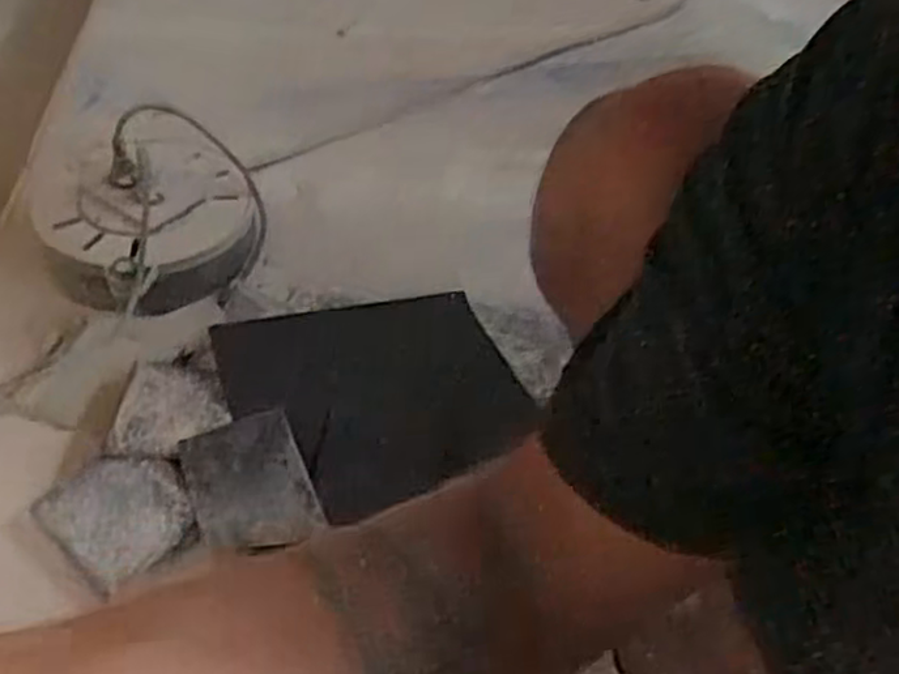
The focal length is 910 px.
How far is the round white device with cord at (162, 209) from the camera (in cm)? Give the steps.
Endpoints: (31, 211), (265, 211)
Real size ≈ 25.7 cm
Size in pixels = 265 − 31 = 234 px
Depth = focal length × real size / size in pixels = 910 × 25.7 / 234 = 99.9 cm
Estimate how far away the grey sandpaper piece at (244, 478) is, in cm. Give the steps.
Endpoints: (228, 423), (275, 547)
Real size ≈ 11.6 cm
Size in pixels = √((275 − 228)² + (547 − 423)²) = 133 px
Depth = focal length × real size / size in pixels = 910 × 11.6 / 133 = 79.4 cm
